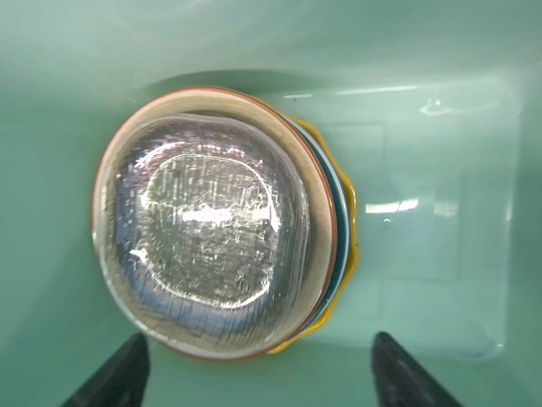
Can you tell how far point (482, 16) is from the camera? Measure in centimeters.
roughly 12.4 centimeters
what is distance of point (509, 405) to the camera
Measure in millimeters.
roughly 192 millimeters
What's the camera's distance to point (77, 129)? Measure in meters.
roughly 0.177 meters
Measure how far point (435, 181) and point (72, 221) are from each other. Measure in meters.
roughly 0.265 meters
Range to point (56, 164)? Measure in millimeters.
roughly 166 millimeters
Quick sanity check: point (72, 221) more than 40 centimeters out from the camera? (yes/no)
no
